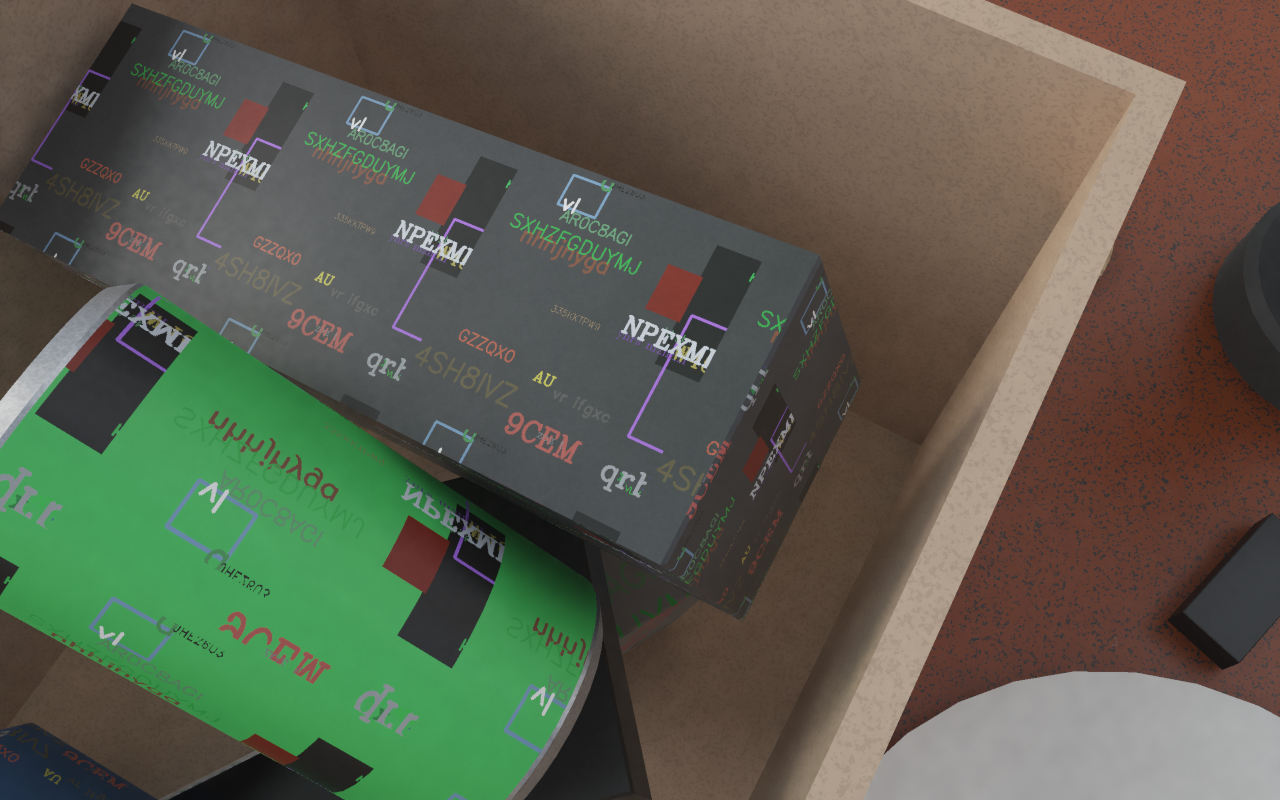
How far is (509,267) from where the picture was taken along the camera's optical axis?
0.244 meters

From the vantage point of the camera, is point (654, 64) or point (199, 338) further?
point (654, 64)

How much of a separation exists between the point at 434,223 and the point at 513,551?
0.073 metres

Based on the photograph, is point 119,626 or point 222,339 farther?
point 222,339

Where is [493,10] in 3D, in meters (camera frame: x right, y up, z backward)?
(-0.045, 0.119, -0.357)

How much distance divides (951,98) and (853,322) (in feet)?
0.411

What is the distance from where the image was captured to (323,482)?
0.222 metres

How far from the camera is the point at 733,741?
1.362 ft

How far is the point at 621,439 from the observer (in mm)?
225

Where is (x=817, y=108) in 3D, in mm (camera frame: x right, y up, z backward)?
(48, 79, -319)

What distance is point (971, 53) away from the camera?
274 millimetres

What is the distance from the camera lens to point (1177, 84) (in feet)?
0.857

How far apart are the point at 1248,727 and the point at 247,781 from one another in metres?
0.346

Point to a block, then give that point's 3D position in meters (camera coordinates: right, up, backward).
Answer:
(1236, 598), at (0.216, -0.072, -0.424)

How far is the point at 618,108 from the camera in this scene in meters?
0.368

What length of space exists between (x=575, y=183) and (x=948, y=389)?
0.688ft

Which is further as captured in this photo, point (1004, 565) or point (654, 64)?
point (1004, 565)

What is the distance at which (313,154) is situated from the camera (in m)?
0.268
